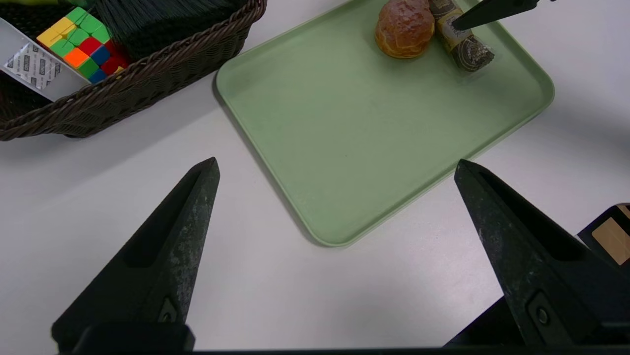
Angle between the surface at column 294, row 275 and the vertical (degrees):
90 deg
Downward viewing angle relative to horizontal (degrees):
74 deg
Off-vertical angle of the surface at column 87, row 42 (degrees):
82 deg
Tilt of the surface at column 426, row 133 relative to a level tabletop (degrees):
0 deg
